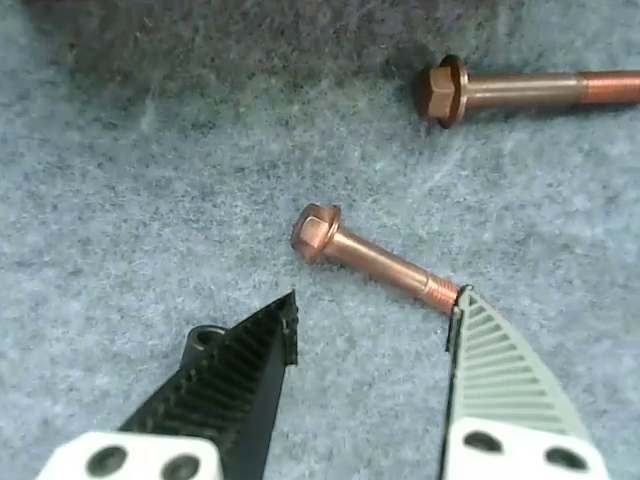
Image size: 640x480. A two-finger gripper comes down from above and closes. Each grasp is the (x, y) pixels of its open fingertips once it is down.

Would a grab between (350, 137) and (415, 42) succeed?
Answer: No

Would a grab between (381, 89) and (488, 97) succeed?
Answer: Yes

